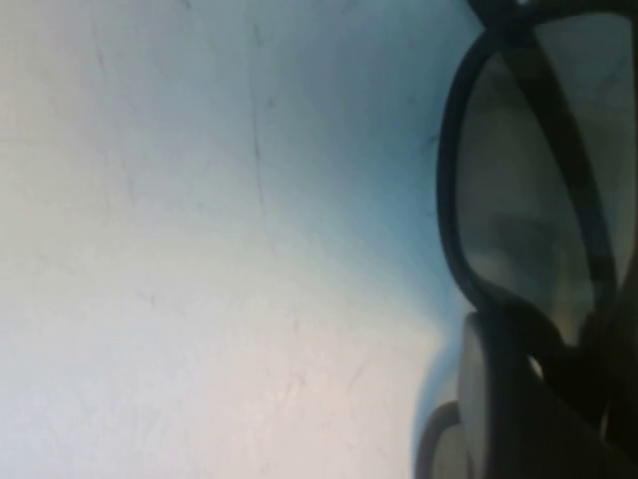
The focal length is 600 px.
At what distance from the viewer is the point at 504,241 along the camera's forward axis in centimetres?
12.8

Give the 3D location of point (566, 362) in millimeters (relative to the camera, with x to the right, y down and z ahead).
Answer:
(49, 22, 120)

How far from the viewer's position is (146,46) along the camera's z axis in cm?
11.2

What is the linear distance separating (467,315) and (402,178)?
3.1 centimetres

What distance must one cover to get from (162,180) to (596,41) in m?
0.088

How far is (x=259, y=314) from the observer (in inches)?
5.11

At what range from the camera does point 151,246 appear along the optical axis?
0.124m

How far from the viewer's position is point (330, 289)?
0.424ft

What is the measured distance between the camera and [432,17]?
11.5 cm

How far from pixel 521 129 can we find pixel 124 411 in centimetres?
10.4

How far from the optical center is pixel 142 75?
0.373ft

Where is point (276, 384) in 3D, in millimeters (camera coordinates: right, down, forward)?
(-9, 30, 135)

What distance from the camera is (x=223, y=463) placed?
0.140 metres

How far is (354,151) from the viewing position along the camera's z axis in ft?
0.397

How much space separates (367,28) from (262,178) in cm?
3.5

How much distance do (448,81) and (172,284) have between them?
6.9cm

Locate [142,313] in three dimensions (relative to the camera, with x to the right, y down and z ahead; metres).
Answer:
(-0.037, 0.013, 0.128)
